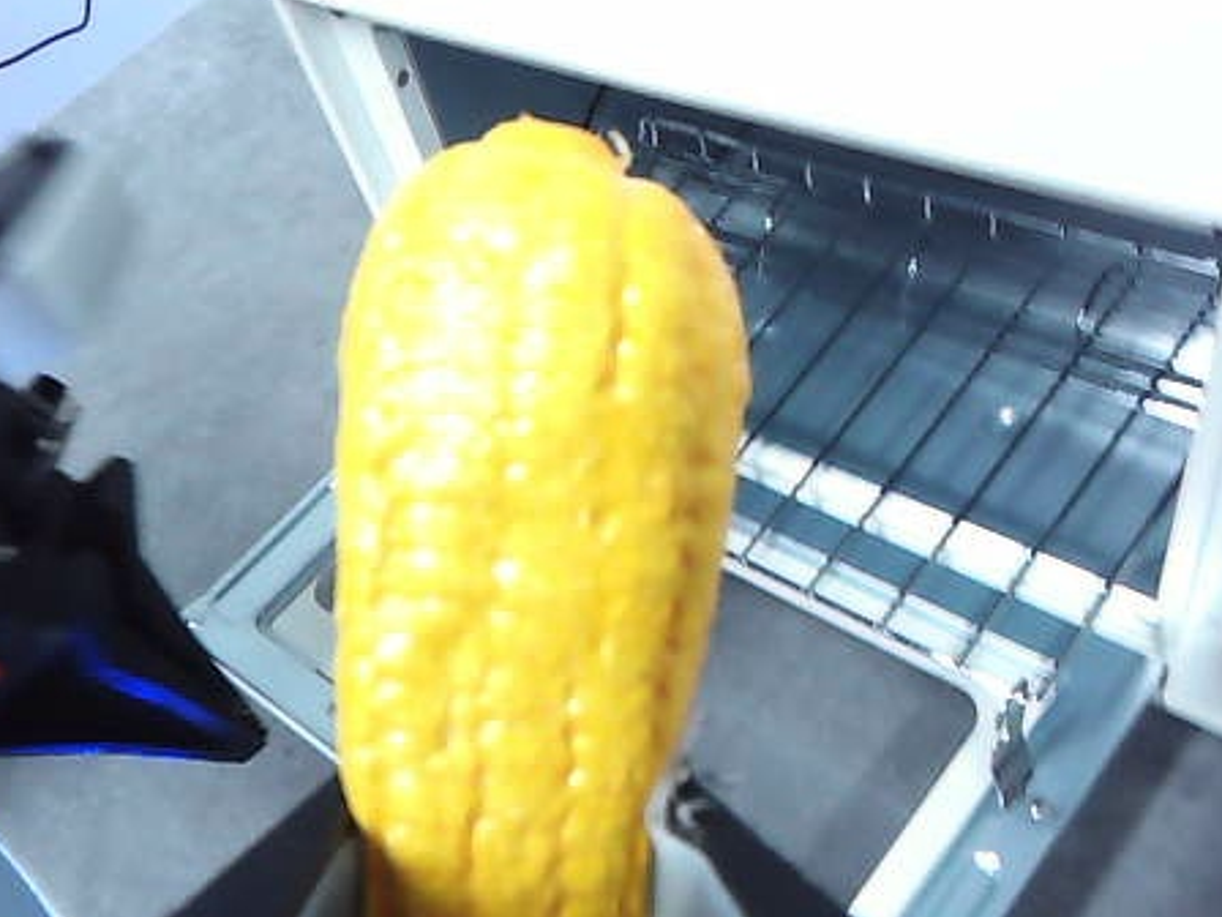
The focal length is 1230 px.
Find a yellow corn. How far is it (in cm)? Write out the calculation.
Location: (535, 599)
Endpoints: (337, 666), (697, 674)
Size in the image = √((697 − 337)² + (674 − 666)²) = 360 px
Real size ≈ 3.4 cm
Distance from the camera = focal length × real size / size in the image = 1230 × 3.4 / 360 = 11.6 cm
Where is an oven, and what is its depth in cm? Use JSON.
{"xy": [928, 47], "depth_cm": 27.6}
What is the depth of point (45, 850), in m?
0.466
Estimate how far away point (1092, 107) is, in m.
0.250
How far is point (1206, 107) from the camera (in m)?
0.241
